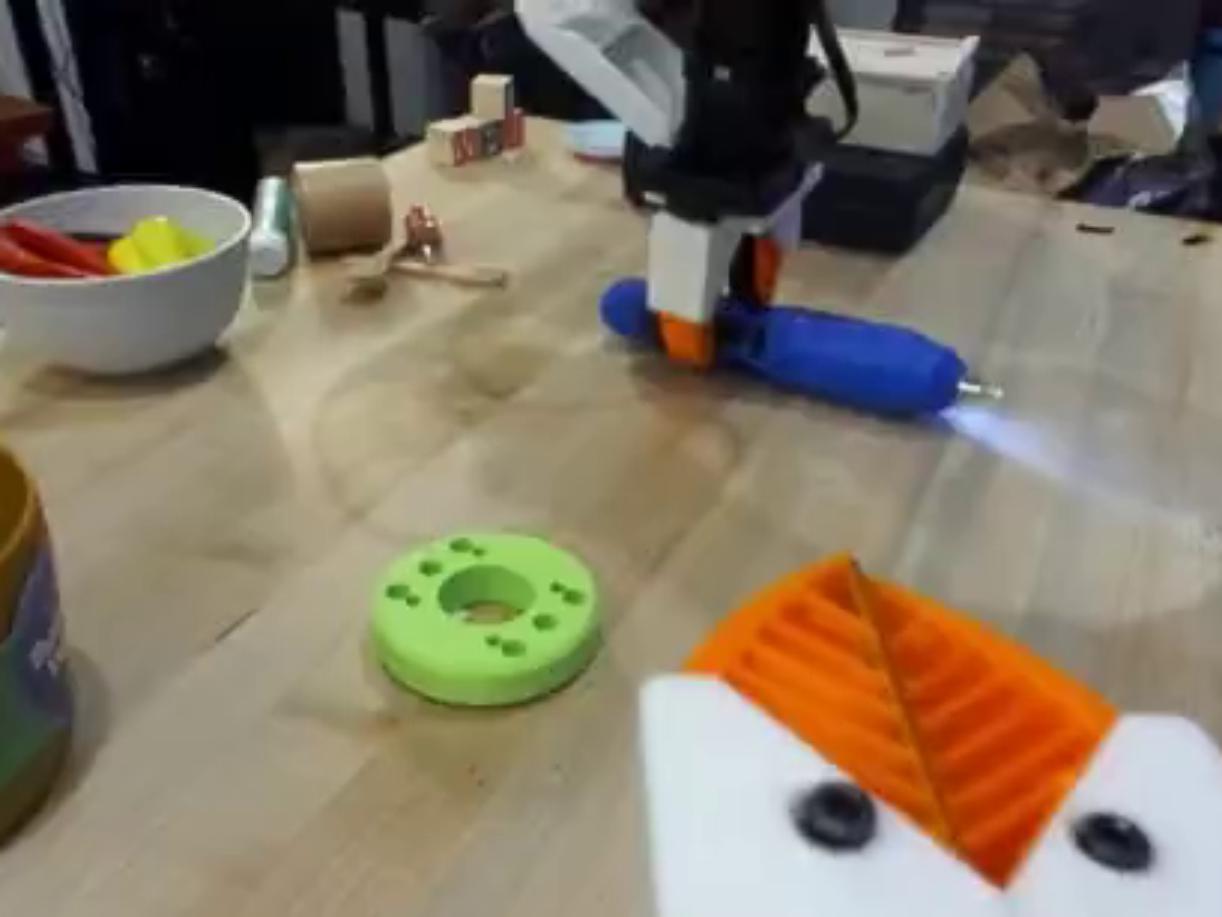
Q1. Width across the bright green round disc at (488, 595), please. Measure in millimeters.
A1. 85 mm

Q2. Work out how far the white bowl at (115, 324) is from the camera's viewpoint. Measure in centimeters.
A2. It's roughly 55.8 cm from the lens.

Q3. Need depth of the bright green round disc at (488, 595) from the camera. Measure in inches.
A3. The camera is 17.5 in from the bright green round disc at (488, 595).

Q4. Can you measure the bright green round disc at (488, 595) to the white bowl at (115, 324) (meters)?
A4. I get 0.267 m.

